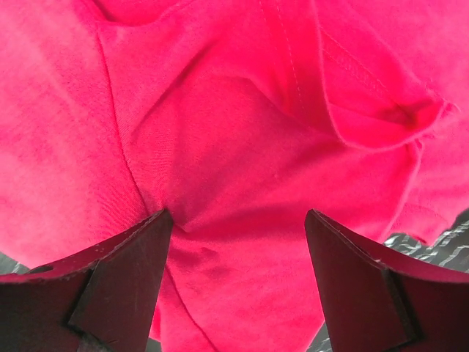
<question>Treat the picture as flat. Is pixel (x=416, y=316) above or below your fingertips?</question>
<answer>In the picture, pixel (x=416, y=316) is below the fingertips.</answer>
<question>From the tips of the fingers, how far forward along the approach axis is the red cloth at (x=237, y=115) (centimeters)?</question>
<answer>Around 2.7 cm forward.</answer>
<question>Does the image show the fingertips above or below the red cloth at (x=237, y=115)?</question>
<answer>The fingertips appear below the red cloth at (x=237, y=115) in the image.</answer>
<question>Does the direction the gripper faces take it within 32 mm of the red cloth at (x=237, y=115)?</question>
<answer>No</answer>
